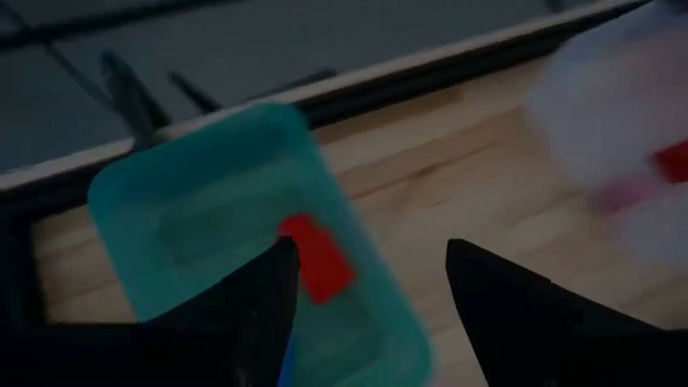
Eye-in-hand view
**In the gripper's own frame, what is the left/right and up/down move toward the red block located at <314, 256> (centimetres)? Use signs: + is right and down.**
(-3.1, 5.7)

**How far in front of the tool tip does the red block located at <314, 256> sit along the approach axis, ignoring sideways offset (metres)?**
0.100

